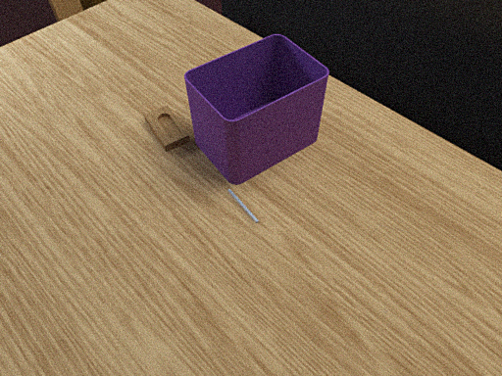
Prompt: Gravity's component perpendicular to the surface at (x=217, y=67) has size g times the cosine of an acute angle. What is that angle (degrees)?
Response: 90

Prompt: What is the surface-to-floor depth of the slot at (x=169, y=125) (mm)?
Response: 8

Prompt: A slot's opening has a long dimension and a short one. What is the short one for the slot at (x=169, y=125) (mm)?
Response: 21

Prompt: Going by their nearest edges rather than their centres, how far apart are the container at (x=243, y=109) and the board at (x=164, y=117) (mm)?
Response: 8

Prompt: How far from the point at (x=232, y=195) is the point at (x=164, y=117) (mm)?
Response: 198

